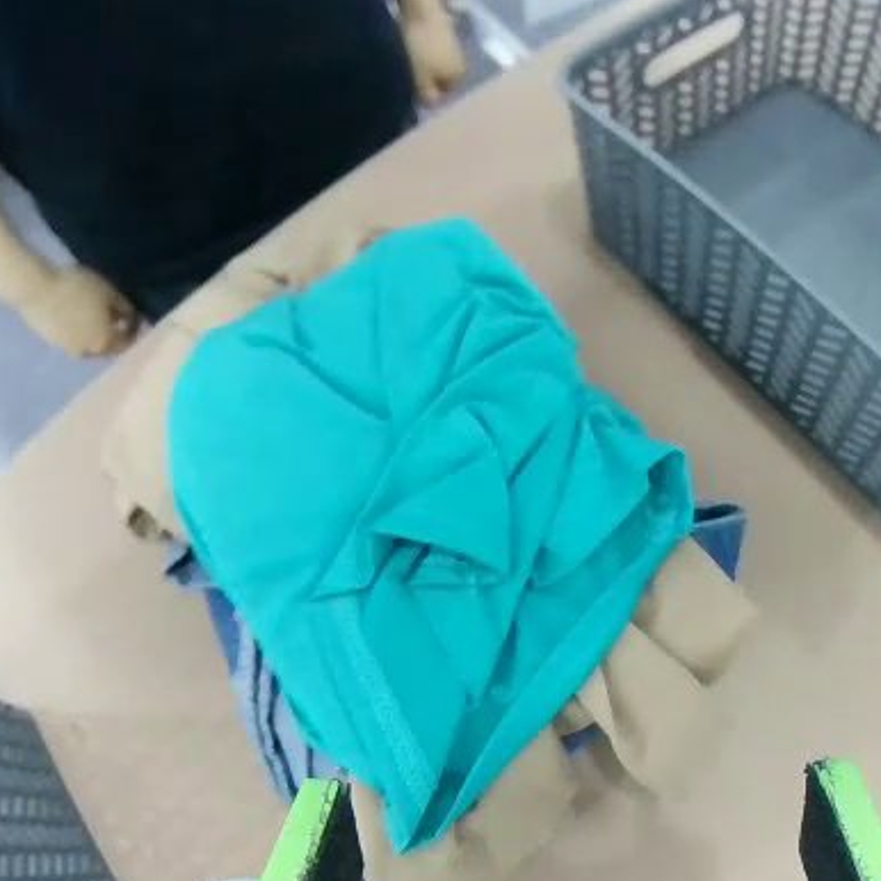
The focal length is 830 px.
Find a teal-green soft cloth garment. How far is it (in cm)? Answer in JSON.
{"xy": [434, 521], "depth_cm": 29.2}
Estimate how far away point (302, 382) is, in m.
0.30
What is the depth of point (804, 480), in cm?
42.9
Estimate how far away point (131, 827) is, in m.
0.40
